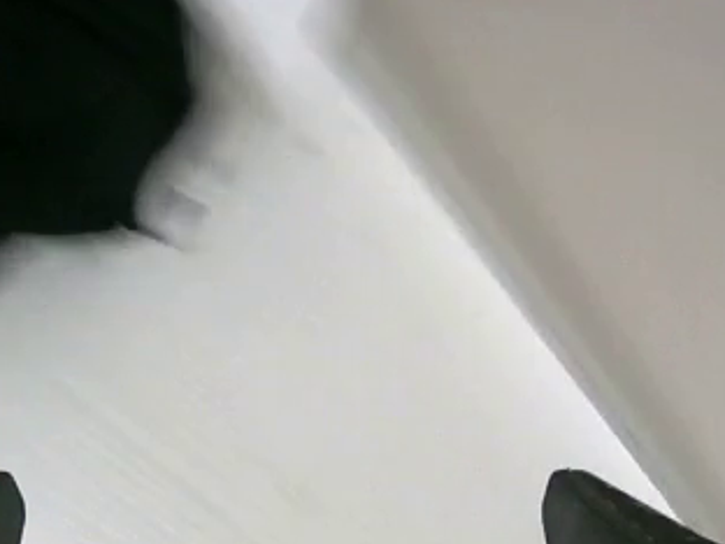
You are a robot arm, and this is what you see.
Of point (428, 119) and point (105, 161), the one in front from the camera's view is point (105, 161).
Point (670, 80) lies at roughly 40.5 centimeters from the camera.
The 3D distance between point (105, 161) and point (324, 347) comes to 14.9 centimeters.
In the depth comparison of point (324, 347) and point (54, 203), the closer one is point (54, 203).
By my estimate, point (458, 519) is 40.5 centimeters from the camera.
